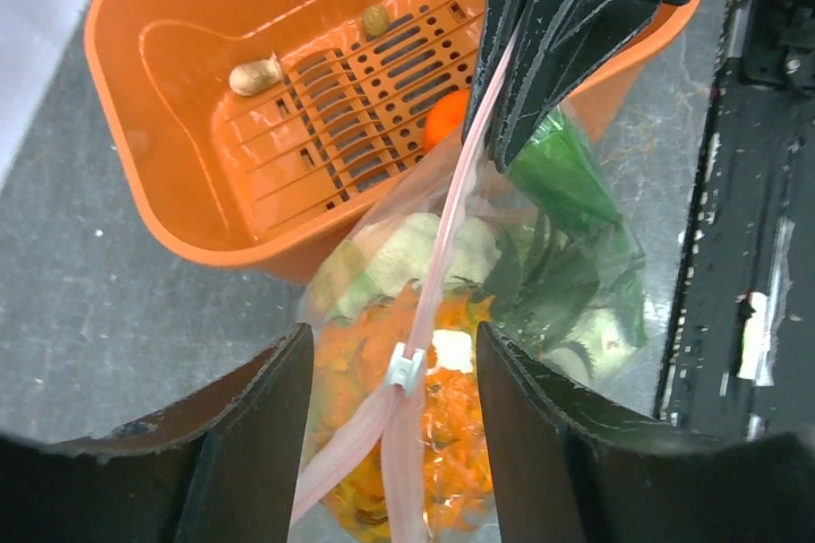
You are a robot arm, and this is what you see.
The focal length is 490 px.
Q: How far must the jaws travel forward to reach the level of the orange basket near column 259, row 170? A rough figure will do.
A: ~29 centimetres.
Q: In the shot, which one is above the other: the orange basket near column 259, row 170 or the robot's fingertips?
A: The orange basket near column 259, row 170.
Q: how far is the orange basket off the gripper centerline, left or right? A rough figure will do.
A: Left: 13 centimetres.
